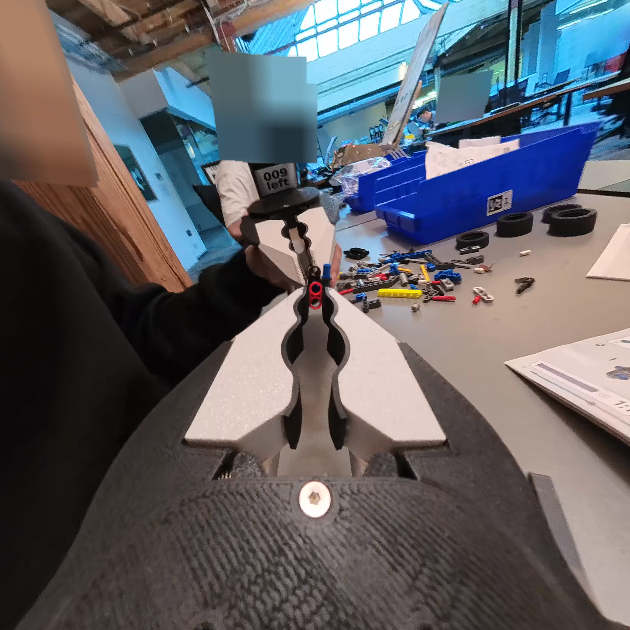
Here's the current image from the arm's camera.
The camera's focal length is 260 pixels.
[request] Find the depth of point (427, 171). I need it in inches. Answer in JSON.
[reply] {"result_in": 22.1}
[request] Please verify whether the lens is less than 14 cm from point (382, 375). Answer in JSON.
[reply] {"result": true}
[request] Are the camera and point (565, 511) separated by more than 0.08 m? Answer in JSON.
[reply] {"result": true}
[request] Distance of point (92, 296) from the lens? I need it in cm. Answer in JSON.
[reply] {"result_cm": 25.9}
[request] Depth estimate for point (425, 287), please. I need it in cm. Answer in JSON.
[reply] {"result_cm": 33.5}
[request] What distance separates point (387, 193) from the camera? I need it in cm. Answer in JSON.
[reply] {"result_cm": 59.3}
